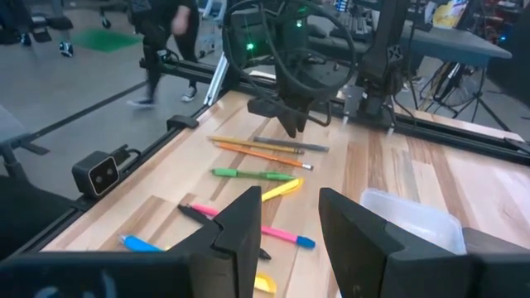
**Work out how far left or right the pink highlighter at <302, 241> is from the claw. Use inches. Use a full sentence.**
The off-center distance of the pink highlighter at <302, 241> from the gripper centerline is 1.4 inches right.

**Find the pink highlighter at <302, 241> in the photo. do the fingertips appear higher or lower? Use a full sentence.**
The fingertips are higher in the photo.

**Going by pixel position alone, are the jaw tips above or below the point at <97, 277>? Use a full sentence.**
In the picture, the jaw tips are above the point at <97, 277>.

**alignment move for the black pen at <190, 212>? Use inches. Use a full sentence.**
To point right at the black pen at <190, 212>, I need to shift 4.4 inches left and 5.9 inches down.

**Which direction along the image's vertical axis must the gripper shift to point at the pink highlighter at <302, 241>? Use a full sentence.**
In image space, the end effector points at the pink highlighter at <302, 241> after moving down.

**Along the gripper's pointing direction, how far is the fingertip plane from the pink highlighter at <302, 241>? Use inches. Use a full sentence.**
In the pointing direction, the distance still to close between the jaws and the pink highlighter at <302, 241> is 7.4 inches.

